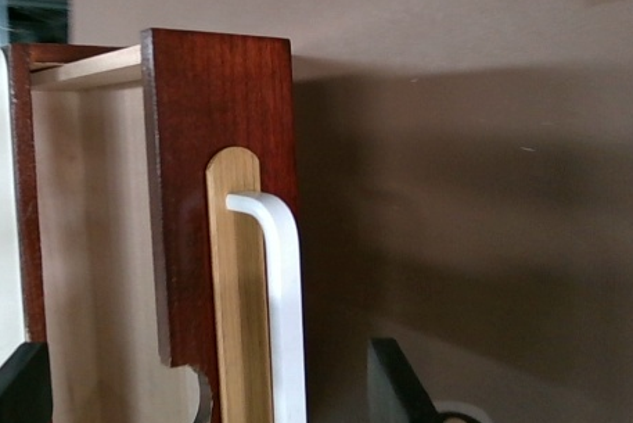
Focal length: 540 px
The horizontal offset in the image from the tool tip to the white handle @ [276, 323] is 2.5 cm to the right.
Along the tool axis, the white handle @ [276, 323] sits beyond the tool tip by 4.9 cm.
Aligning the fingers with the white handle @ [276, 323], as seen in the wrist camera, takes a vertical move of 2.7 cm down.
